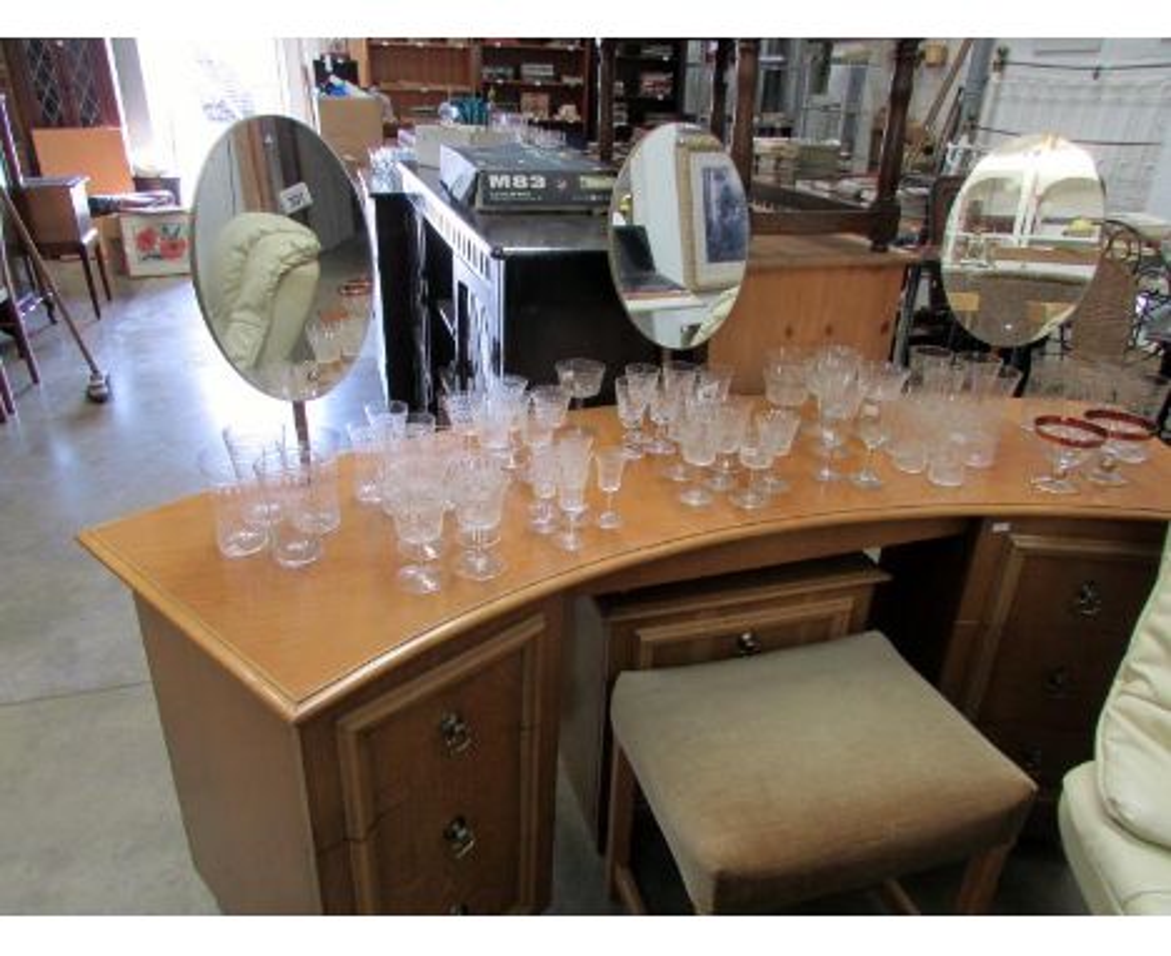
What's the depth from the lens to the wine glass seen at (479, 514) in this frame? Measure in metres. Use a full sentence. From the viewpoint of this photo, the wine glass seen at (479, 514) is 1.452 m away.
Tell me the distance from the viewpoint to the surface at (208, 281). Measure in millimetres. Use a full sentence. The depth of the surface at (208, 281) is 1550 mm.
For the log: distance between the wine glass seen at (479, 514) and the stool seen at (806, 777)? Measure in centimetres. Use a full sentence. The actual distance between the wine glass seen at (479, 514) and the stool seen at (806, 777) is close to 52.1 cm.
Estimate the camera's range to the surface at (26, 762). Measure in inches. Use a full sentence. Measured from the camera, the surface at (26, 762) is 79.2 in away.
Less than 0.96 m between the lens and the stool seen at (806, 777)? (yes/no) No
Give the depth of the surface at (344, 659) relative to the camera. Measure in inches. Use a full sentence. Seen from the camera, the surface at (344, 659) lies at a depth of 49.5 in.
